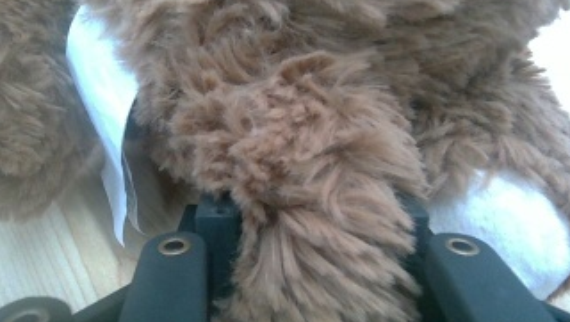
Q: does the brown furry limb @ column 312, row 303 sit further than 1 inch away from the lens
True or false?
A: true
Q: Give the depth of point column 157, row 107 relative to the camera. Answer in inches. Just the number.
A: 3.5
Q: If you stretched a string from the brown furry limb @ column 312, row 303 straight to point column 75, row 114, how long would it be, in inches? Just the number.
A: 4.0
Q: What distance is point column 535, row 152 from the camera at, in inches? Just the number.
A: 3.7
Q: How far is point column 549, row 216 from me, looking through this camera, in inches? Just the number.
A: 3.6
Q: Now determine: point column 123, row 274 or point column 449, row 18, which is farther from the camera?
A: point column 123, row 274
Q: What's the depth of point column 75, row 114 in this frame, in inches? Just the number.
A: 4.9
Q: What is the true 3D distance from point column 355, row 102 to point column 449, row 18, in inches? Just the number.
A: 1.1
